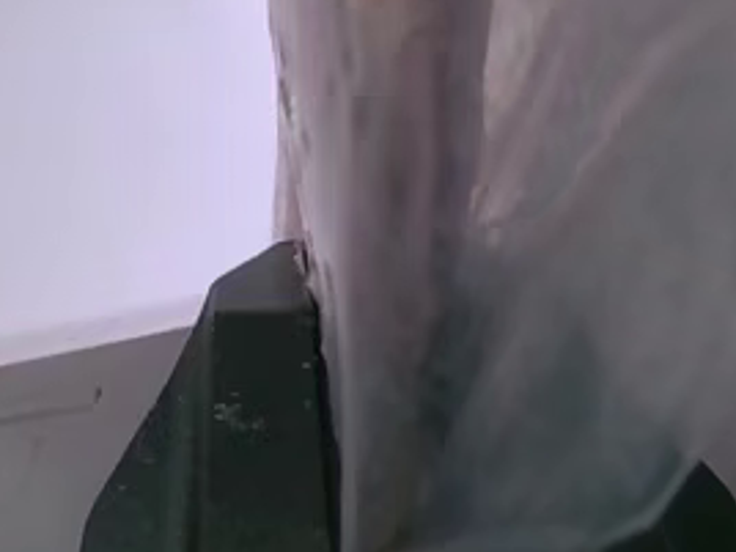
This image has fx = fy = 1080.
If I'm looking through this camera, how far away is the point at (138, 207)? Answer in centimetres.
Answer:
About 14.9 cm from the camera.
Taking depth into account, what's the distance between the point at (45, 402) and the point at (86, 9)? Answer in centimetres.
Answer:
Somewhere around 8.8 cm.
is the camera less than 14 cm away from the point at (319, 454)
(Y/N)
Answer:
Y
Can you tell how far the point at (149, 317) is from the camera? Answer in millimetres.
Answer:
128 mm from the camera.
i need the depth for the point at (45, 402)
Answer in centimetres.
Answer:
Somewhere near 12.7 cm.
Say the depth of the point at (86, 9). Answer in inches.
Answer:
Roughly 7.4 in from the viewpoint.
